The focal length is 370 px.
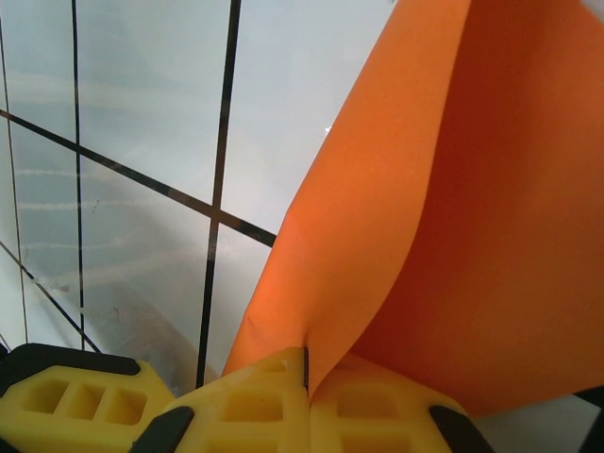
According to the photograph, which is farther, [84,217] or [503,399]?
[84,217]

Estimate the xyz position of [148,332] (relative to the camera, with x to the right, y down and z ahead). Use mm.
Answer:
(-63, 42, 153)

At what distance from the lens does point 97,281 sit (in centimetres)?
17.8

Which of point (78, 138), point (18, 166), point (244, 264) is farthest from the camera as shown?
point (18, 166)

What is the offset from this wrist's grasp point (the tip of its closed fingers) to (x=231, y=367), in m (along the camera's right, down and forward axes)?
(-0.022, 0.006, 0.015)

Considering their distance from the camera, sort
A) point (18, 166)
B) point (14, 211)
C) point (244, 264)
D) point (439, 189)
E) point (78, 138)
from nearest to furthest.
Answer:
point (439, 189), point (244, 264), point (78, 138), point (18, 166), point (14, 211)

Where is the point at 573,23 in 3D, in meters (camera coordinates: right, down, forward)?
(0.039, -0.030, 0.053)

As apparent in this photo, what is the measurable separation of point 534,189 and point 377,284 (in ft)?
0.105

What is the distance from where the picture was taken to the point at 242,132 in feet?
0.331

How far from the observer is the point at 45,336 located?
9.68 inches

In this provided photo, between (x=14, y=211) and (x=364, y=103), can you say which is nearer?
(x=364, y=103)

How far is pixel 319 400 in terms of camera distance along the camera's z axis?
6.5 centimetres

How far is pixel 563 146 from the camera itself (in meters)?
0.055

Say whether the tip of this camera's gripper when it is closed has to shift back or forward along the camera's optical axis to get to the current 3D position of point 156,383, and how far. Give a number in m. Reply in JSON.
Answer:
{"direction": "forward", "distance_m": 0.025}

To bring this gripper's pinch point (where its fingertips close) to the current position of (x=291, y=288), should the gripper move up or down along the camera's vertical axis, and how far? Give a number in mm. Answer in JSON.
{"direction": "up", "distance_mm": 21}

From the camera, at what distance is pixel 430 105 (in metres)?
0.061

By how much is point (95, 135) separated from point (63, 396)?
0.335ft

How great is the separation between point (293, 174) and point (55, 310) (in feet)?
0.683

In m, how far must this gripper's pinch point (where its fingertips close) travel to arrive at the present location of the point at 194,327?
0.054

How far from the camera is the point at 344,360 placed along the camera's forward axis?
82 millimetres

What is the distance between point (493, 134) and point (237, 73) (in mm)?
67

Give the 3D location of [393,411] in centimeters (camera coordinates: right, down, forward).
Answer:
(1.6, 3.2, 6.6)

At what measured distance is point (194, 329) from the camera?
13.0 centimetres

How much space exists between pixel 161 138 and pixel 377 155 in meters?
0.086

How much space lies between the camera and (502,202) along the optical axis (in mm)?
61

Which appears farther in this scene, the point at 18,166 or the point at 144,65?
the point at 18,166
